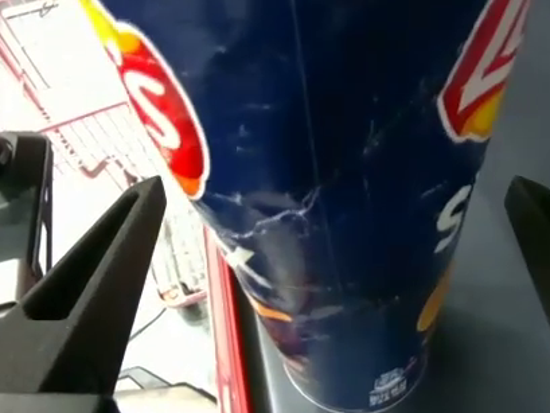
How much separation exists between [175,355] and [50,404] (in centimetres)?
118.4

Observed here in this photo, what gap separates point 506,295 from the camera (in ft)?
0.66

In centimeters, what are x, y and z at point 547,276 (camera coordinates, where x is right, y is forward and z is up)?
(6.3, 9.9, -1.6)

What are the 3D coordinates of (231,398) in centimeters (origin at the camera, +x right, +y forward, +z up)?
(-2.1, 22.1, -9.6)

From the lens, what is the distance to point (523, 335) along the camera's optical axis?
19.0 cm

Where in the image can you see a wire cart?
(47, 58)

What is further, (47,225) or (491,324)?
(47,225)

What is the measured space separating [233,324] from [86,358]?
16.3cm

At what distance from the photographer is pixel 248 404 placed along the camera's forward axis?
0.21 m

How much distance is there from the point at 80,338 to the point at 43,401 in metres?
0.01

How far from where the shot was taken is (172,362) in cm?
116.0

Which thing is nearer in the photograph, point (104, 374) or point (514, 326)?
point (104, 374)

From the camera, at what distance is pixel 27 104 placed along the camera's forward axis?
3.034 ft

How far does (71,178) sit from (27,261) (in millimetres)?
720

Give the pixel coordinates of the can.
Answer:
(340, 167)

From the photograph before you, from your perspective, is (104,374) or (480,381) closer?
(104,374)

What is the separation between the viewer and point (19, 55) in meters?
0.96

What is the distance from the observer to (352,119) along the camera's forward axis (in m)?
0.06

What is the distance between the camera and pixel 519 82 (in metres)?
0.29
